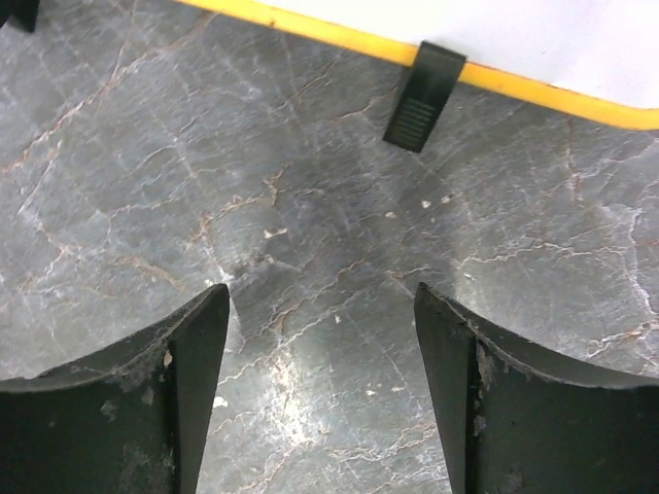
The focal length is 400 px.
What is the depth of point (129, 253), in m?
0.162
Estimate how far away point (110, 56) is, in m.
0.152
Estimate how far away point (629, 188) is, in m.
0.141
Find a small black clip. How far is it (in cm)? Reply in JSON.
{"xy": [438, 66], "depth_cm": 10.8}
